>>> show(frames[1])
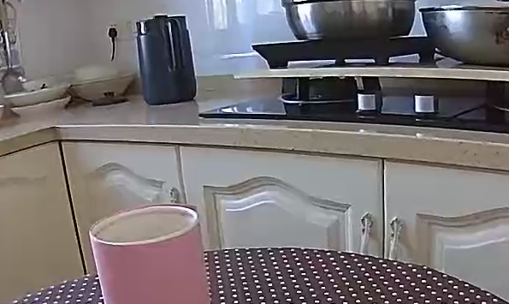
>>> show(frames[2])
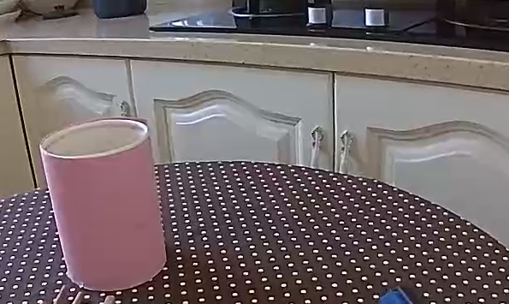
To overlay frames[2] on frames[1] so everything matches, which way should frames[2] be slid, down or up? down
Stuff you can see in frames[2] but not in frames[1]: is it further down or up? down
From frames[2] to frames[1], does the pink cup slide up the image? no
